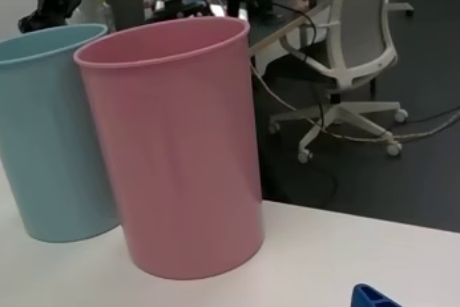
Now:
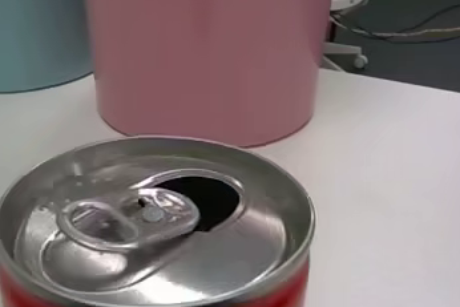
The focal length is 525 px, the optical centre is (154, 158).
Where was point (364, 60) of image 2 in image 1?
[405, 114]
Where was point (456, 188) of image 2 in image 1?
[331, 296]
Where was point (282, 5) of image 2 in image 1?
[217, 199]
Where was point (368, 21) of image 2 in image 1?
[409, 72]
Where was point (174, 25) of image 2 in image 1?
[158, 215]
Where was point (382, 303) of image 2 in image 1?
out of view
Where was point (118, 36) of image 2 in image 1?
[130, 219]
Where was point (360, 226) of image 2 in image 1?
out of view
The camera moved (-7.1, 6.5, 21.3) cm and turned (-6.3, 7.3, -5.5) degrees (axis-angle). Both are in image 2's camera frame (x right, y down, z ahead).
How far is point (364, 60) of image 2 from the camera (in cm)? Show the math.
In image 1: (405, 114)
Lens distortion: small
Without the rotation = (405, 114) rotated by (6.3, -7.3, 5.5) degrees = (335, 79)
Parallax in x = 335 - 364 = -29 px
Pixels from centre = 335 - 154 = 181 px
Depth = (focal length · move right - pixels from centre · move ahead) / parallax = (525 · (-7.1) - 181 · 21.3) / (-29) = (-3727.5 - 3855.3) / (-29) = -7582.8 / (-29) = 261.5 cm
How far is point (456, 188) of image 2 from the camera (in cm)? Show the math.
In image 1: (331, 296)
Lens distortion: small
Without the rotation = (331, 296) rotated by (6.3, -7.3, 5.5) degrees = (246, 245)
Parallax in x = 246 - 456 = -210 px
Pixels from centre = 246 - 154 = 92 px
Depth = (focal length · move right - pixels from centre · move ahead) / parallax = (525 · (-7.1) - 92 · 21.3) / (-210) = (-3727.5 - 1959.6) / (-210) = -5687.1 / (-210) = 27.1 cm
